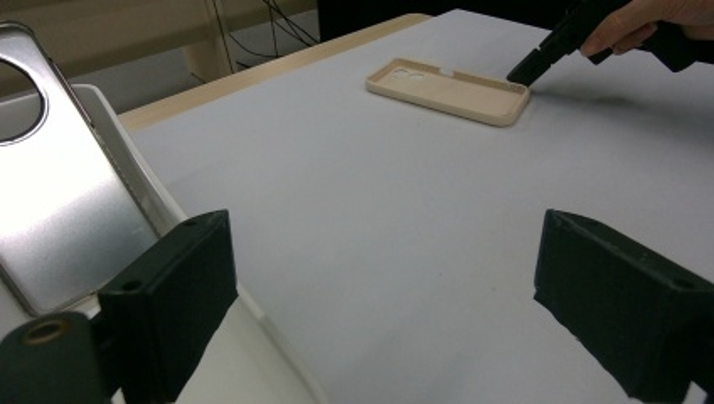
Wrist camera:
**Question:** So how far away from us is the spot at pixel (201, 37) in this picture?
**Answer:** 60.3 inches.

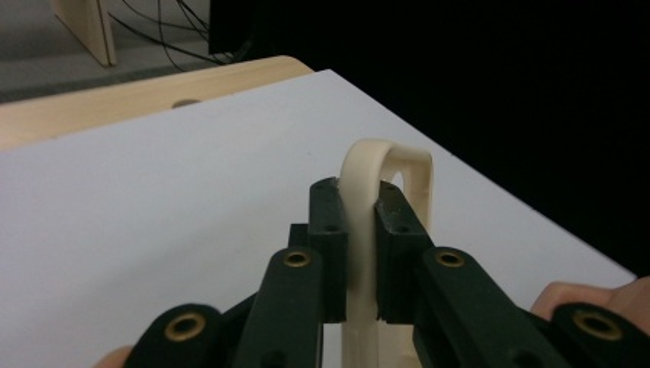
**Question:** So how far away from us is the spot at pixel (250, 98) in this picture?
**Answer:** 17.3 inches.

